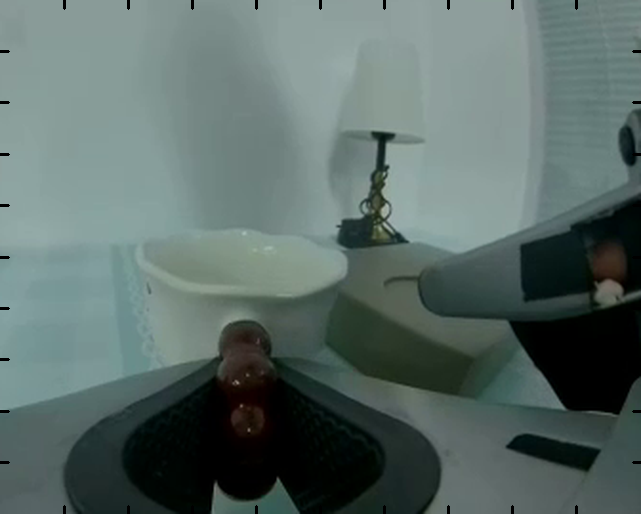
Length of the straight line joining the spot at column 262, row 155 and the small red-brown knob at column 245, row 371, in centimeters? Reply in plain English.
It's about 44.2cm.

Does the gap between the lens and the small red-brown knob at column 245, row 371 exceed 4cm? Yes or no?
yes

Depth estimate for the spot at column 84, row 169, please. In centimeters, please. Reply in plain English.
I'd estimate 29.1cm.

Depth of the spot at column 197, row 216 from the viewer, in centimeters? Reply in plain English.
Close to 42.4cm.

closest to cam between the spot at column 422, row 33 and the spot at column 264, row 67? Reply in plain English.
Closer: the spot at column 264, row 67

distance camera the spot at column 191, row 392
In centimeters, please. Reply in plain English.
7.6cm.

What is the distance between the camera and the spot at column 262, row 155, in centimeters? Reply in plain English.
That's 46.8cm.

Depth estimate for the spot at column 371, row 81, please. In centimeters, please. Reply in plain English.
That's 44.4cm.

